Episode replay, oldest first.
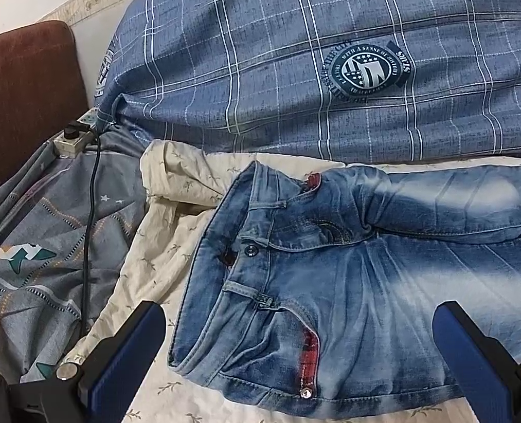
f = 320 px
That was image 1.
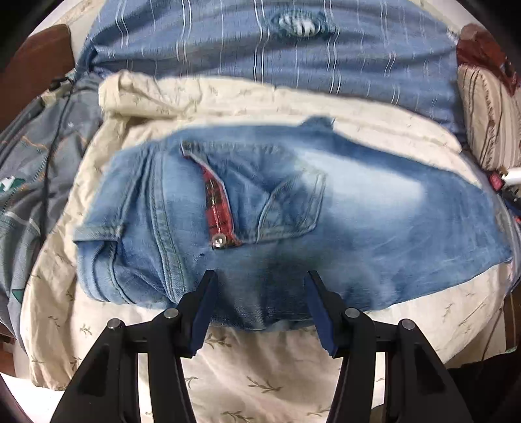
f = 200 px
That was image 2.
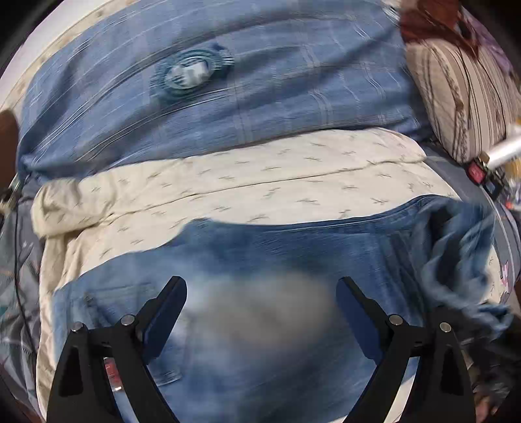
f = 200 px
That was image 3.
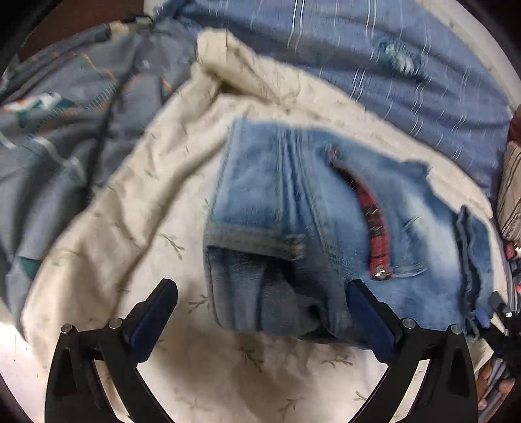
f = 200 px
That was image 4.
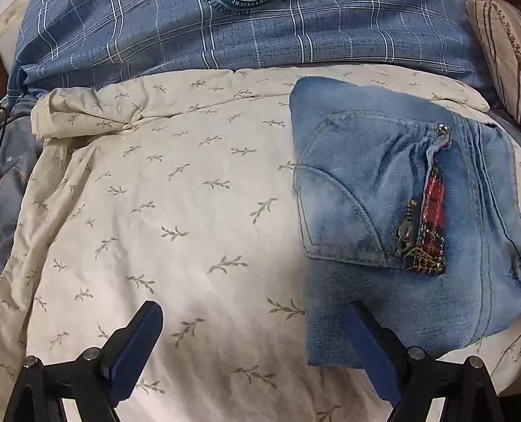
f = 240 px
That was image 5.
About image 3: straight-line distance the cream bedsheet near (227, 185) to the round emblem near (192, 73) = 21.9 cm.
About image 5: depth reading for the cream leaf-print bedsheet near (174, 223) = 18.8 cm.
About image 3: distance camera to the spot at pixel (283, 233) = 21.9 cm.
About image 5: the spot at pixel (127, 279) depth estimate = 15.7 cm.
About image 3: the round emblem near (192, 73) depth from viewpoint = 26.1 cm.
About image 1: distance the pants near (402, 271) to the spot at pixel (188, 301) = 22.4 cm.
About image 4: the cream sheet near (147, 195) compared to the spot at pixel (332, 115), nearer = The cream sheet near (147, 195).
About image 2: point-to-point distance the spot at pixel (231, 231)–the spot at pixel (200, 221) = 2.3 cm.
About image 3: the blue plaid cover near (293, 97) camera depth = 31.9 cm.
